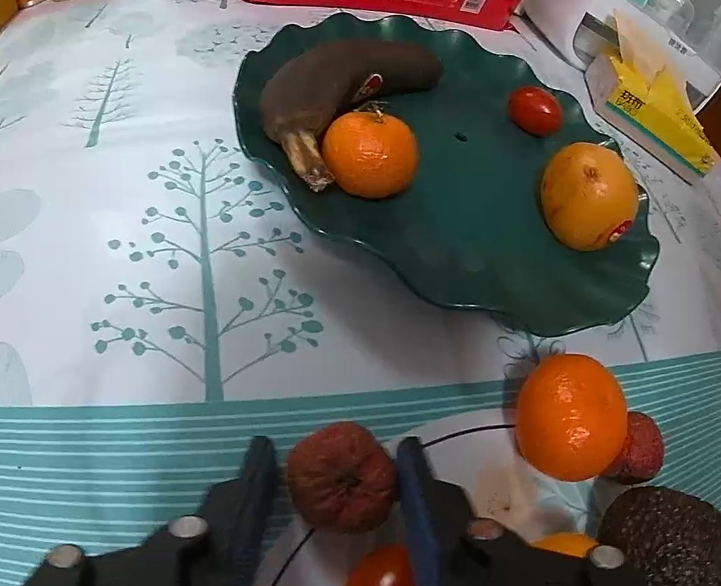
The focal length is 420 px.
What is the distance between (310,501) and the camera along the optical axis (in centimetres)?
9.9

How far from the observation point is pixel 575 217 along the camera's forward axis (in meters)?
0.18

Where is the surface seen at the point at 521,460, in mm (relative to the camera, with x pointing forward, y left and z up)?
(139, -61, -60)

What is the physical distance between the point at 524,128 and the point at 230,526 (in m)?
0.26

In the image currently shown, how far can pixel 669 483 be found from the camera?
14.9 centimetres

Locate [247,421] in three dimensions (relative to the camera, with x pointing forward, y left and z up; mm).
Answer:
(124, 36, -40)

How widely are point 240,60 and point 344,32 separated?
0.220 ft

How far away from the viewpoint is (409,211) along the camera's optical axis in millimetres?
179

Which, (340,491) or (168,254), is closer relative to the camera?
(340,491)

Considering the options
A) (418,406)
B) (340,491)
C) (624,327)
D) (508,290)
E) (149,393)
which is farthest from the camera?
(624,327)

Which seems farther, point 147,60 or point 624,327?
point 147,60

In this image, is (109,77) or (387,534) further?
(109,77)

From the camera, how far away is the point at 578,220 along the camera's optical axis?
0.18 meters

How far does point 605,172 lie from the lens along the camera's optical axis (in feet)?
0.55

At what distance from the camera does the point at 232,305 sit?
0.470ft

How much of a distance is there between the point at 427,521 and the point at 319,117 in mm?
147

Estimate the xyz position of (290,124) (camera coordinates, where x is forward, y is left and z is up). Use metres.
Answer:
(0.153, 0.026, 0.067)

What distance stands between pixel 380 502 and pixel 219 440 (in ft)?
0.18

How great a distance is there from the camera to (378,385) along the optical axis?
5.55 inches

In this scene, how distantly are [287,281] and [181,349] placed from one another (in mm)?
46

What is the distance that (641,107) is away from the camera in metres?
0.29

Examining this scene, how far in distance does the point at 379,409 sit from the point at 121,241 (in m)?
0.12

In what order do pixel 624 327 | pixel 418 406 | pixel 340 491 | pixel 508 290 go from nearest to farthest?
pixel 340 491
pixel 418 406
pixel 508 290
pixel 624 327
